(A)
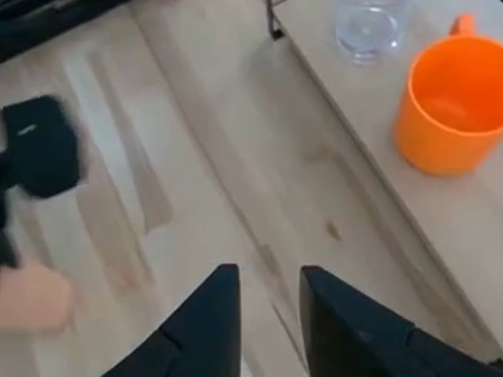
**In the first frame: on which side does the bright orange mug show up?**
Right.

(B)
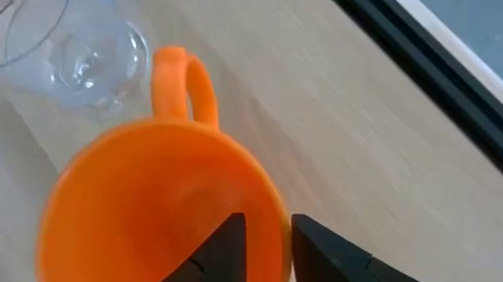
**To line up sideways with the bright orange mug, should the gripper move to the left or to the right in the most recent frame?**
Left.

